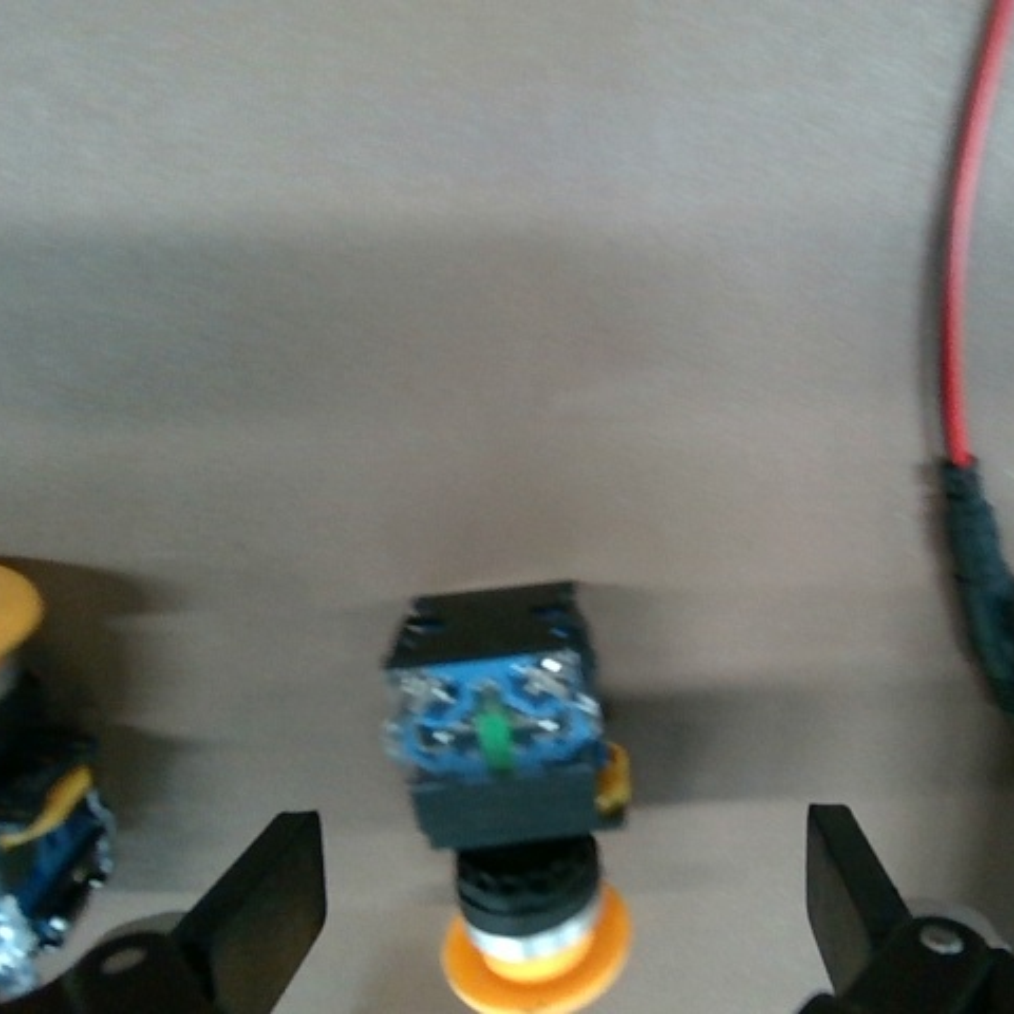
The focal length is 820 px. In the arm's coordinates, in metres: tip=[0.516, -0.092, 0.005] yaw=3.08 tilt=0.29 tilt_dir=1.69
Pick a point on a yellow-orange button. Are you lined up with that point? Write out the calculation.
Yellow-orange button: at (508, 812)
Where the gripper would land: (569, 825)
Error right in the image ~ -0.010 m
Error up in the image ~ 0.014 m
Image right, in the arm's axes = (cos(yaw), sin(yaw)) = (cos(3.08), sin(3.08)) = (-0.998, 0.062)
Image up, in the arm's axes = (-sin(yaw), cos(yaw)) = (-0.062, -0.998)
Move = error right * image right + error up * image up = -0.010 * (-0.998, 0.062) + 0.014 * (-0.062, -0.998) = (0.009, -0.015) m
Goal = tip + move = (0.516, -0.092) + (0.009, -0.015) = (0.525, -0.107) m
Length of the move = sqrt(0.009**2 + (-0.015)**2) = 0.017 m
Lined up (within 0.02 m)? 0.017 < 0.02, so yes
